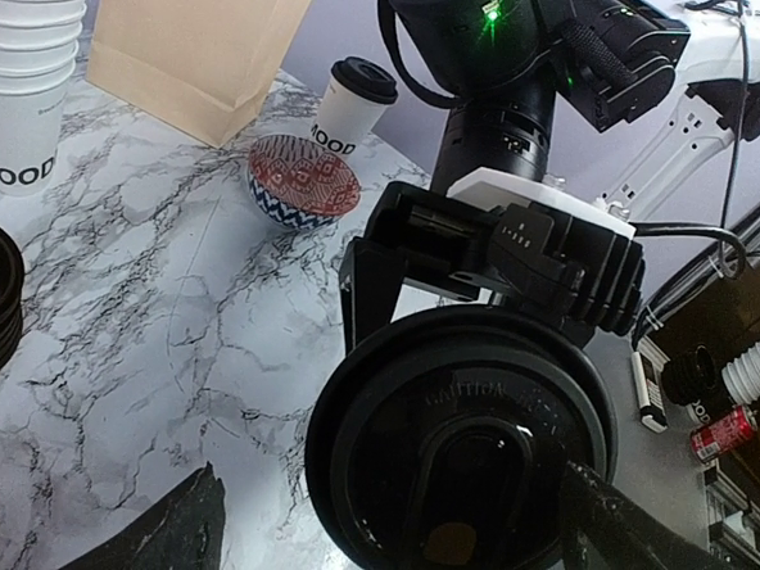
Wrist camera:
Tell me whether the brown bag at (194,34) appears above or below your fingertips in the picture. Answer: Above.
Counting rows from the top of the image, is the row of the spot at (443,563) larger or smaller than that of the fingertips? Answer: Larger.
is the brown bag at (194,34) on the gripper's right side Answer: No.
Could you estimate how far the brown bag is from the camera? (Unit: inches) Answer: 14.3 in.
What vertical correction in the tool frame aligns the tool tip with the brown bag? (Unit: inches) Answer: Up by 6.0 in.
